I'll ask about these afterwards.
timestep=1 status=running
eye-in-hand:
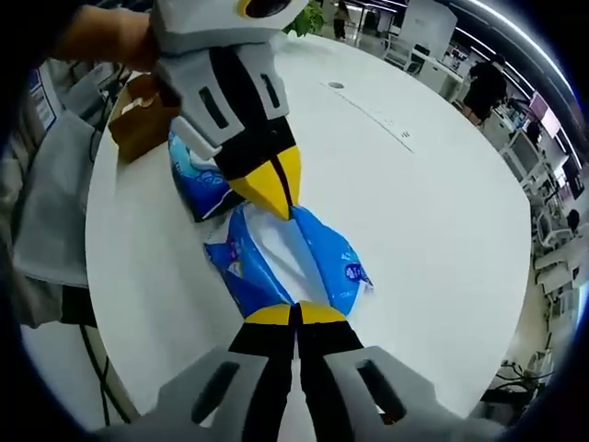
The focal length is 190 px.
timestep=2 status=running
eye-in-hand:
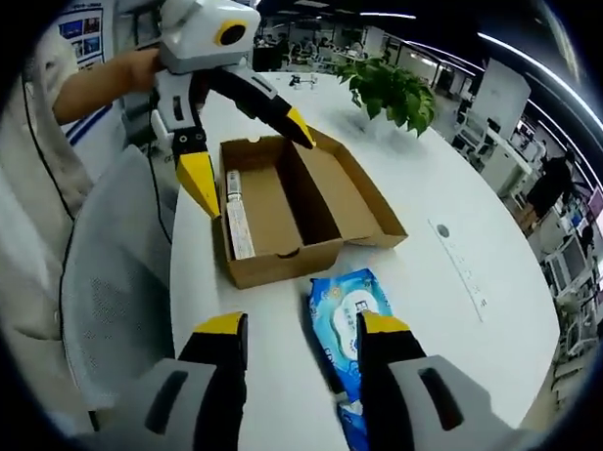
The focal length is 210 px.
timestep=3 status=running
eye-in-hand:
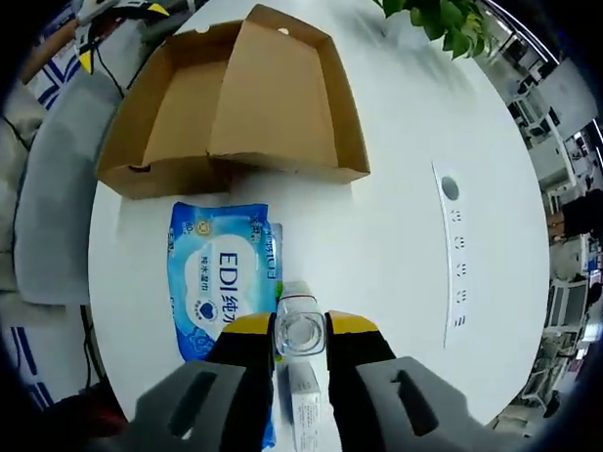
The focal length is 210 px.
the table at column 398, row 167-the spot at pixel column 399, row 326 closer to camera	the spot at pixel column 399, row 326
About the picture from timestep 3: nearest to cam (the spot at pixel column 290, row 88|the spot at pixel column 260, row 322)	the spot at pixel column 260, row 322
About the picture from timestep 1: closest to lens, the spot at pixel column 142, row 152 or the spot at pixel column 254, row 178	the spot at pixel column 254, row 178
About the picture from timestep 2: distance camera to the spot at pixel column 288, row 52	4400 mm
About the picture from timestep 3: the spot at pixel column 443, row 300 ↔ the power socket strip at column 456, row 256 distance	70 mm
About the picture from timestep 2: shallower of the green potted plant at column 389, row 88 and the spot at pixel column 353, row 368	the spot at pixel column 353, row 368
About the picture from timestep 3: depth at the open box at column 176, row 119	248 mm
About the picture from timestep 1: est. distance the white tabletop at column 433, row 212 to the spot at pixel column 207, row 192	295 mm
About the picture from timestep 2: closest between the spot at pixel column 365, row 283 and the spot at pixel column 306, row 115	the spot at pixel column 365, row 283
